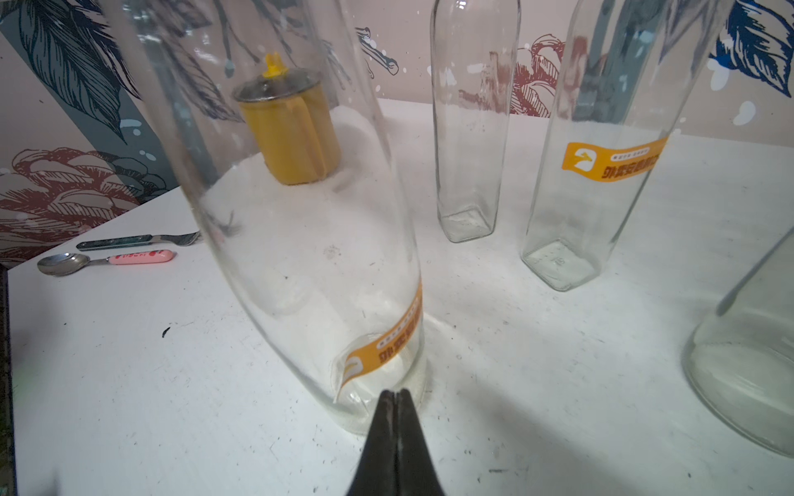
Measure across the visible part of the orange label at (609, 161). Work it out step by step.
Actual size ~ 5.6 cm
Opposite edges: (563, 163), (657, 159)
Size in pixels = sqrt((657 - 563)**2 + (163 - 159)**2) = 94 px
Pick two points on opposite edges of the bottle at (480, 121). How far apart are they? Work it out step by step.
Actual size ~ 5.9 cm
Opposite edges: (434, 121), (508, 121)
Size in pixels = 508 - 434 = 74 px
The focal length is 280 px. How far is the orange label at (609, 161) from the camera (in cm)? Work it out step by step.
Depth = focal length * actual size / size in pixels = 280 * 5.6 / 94 = 16.7 cm
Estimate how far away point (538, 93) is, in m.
0.514
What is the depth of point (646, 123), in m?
0.153
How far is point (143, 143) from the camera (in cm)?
50.0
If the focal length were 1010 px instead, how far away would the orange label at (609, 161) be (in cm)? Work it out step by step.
Depth = focal length * actual size / size in pixels = 1010 * 5.6 / 94 = 60.2 cm
